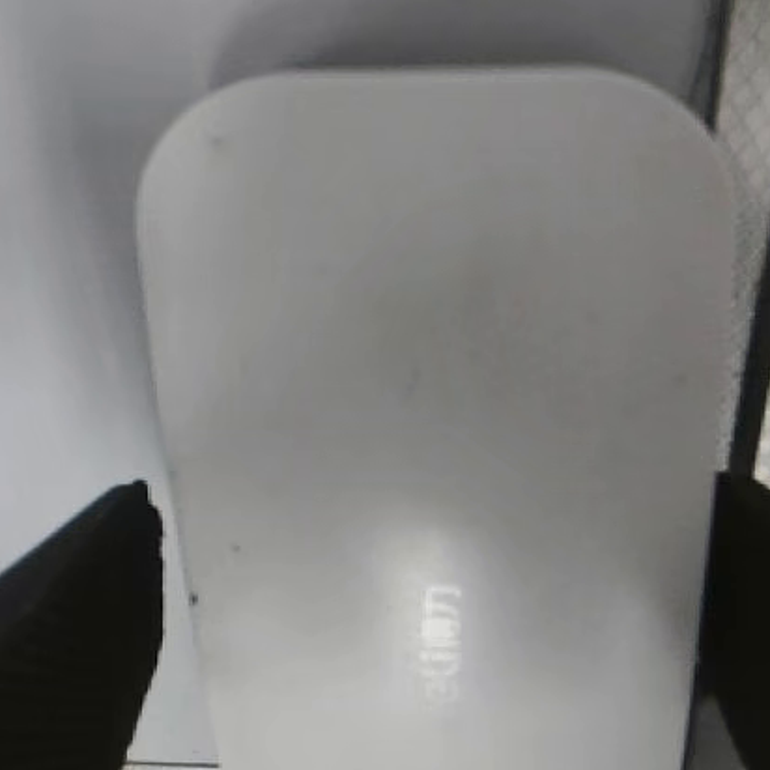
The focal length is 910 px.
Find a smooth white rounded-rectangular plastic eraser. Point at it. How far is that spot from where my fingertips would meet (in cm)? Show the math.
Where the fingertips would meet: pixel (427, 539), depth ~ 12.1 cm
Smooth white rounded-rectangular plastic eraser: pixel (432, 440), depth ~ 10.4 cm
Forward = object depth - fingertip depth = 10.4 - 12.1 = -1.7 cm
Right of the fingertips ~ 0.1 cm
Down from the fingertips ~ -1.5 cm
Total distance = sqrt(forward**2 + right**2 + down**2) = sqrt((-1.7)**2 + 0.1**2 + (-1.5)**2) = 2.3 cm
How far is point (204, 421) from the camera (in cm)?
10.4
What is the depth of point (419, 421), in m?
0.10
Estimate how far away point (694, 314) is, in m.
0.10
